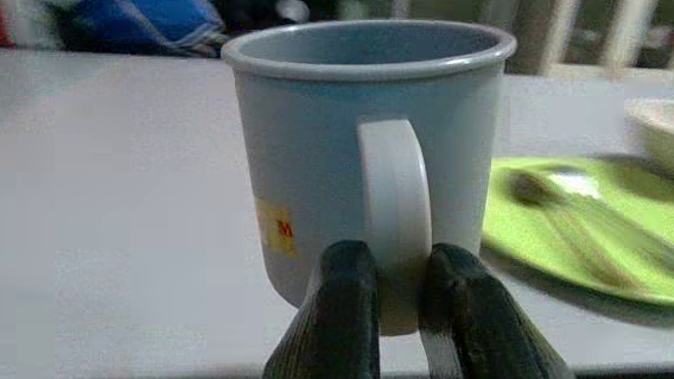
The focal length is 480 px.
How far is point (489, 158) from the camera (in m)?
0.144
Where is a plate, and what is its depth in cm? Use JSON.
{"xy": [517, 229], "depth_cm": 36.3}
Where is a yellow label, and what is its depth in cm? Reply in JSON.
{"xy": [275, 222], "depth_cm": 14.2}
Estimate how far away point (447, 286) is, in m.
0.080
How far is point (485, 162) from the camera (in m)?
0.140
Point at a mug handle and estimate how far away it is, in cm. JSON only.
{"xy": [396, 193], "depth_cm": 9.1}
